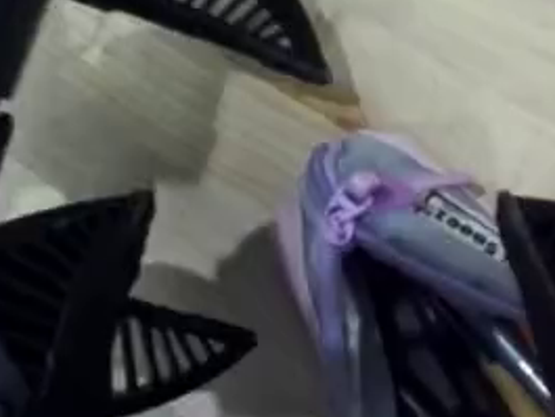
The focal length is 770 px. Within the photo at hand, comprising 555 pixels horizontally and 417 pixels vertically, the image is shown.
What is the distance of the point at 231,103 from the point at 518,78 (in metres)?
0.12

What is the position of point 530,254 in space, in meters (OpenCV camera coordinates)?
(0.050, 0.009, 0.151)

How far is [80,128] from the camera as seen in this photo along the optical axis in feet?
1.18

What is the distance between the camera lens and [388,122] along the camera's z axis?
0.32 metres

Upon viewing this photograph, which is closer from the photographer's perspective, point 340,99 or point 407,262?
point 407,262

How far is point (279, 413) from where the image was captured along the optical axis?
1.059 feet

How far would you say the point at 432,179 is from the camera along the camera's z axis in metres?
0.26

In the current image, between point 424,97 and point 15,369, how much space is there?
236 mm

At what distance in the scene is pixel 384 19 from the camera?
32.8cm

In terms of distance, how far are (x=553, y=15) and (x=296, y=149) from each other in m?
0.12

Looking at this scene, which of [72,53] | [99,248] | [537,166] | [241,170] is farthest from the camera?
[72,53]

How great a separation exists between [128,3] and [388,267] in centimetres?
12.4

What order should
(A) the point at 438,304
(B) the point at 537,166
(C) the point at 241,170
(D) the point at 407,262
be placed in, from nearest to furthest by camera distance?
1. (D) the point at 407,262
2. (A) the point at 438,304
3. (B) the point at 537,166
4. (C) the point at 241,170

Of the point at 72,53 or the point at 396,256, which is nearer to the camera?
the point at 396,256

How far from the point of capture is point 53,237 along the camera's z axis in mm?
159

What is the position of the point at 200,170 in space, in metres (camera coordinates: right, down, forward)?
(-0.034, -0.017, 0.342)

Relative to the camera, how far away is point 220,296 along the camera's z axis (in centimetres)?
33.4

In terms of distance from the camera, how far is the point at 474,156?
0.31 meters

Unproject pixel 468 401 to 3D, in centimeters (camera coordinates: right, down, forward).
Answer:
(6.5, 6.5, 26.3)

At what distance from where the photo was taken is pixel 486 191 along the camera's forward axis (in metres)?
0.31

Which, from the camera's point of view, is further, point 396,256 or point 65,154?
point 65,154

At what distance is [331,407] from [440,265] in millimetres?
52

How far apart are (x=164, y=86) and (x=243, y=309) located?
0.350 feet
